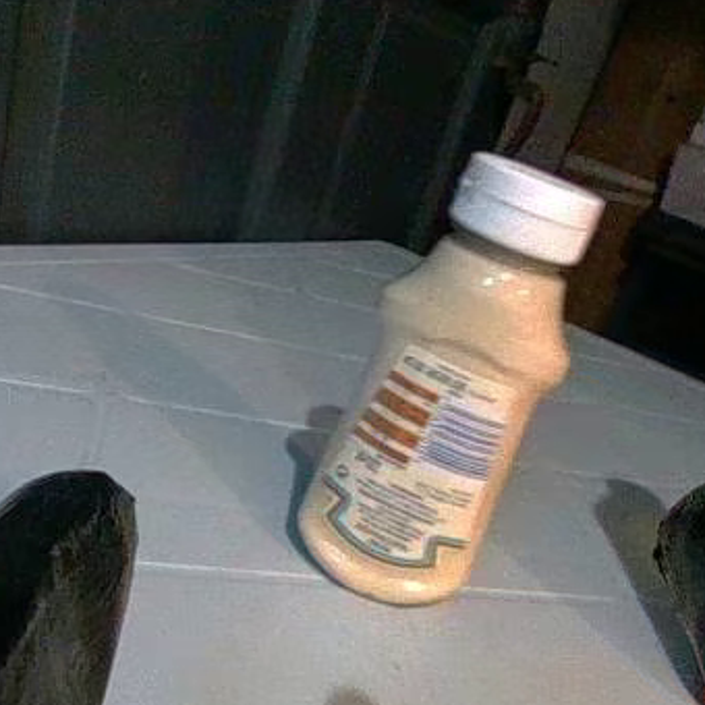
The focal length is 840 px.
The span of the cream bottle located at (x=436, y=442) from edge to edge is 4.9cm.
The cream bottle located at (x=436, y=442) lies at roughly 24.4cm from the camera.
Along its longest axis, the cream bottle located at (x=436, y=442) measures 13.3cm.
